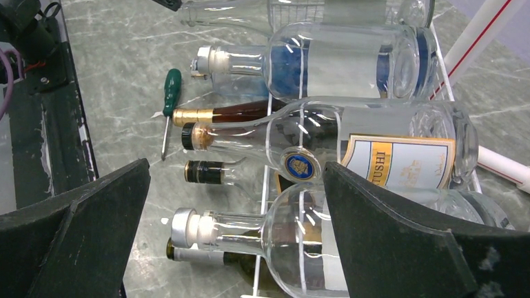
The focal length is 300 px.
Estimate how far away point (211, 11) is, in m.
0.38
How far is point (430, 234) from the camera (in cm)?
6.1
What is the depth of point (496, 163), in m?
0.39
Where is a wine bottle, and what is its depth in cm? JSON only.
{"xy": [404, 142], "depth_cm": 23.7}
